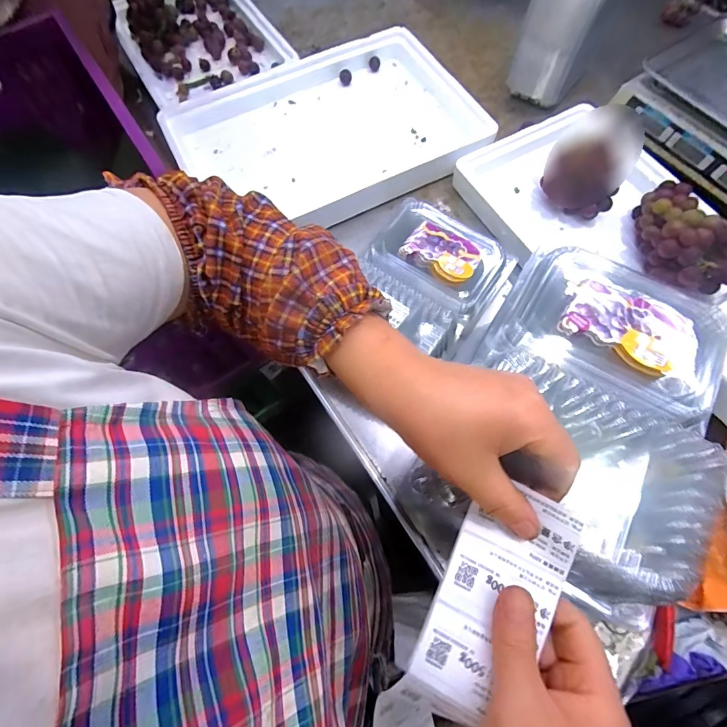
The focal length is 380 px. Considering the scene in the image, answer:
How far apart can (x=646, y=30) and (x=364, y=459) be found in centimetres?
119.0

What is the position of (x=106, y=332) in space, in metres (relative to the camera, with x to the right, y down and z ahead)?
(-0.153, -0.019, 0.225)

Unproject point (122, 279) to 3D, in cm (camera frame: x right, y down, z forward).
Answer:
(-14.3, -5.0, 22.5)

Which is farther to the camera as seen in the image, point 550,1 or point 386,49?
point 386,49

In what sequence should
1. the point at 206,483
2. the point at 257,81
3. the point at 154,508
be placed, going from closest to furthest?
the point at 154,508 < the point at 206,483 < the point at 257,81

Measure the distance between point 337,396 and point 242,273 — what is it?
1.079 feet

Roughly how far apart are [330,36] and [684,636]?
1.255 metres

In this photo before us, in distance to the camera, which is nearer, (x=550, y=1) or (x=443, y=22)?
(x=550, y=1)

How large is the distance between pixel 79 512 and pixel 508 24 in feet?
3.827

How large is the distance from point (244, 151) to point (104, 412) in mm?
727

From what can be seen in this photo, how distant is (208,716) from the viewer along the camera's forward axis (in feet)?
0.544

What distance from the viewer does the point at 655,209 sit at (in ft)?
1.931

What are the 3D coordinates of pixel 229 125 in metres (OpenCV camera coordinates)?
(-0.276, -0.491, 0.782)

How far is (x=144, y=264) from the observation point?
0.235 meters

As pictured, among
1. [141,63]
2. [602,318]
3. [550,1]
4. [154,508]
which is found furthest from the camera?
[141,63]

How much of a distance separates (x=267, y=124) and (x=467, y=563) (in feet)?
2.846

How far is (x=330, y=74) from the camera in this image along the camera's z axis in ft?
2.592

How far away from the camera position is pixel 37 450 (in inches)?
6.26

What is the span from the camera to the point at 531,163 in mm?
679

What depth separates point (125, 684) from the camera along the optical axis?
152 mm

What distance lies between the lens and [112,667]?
14.8 cm

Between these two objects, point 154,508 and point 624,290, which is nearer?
point 154,508

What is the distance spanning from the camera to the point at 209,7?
98.2 centimetres
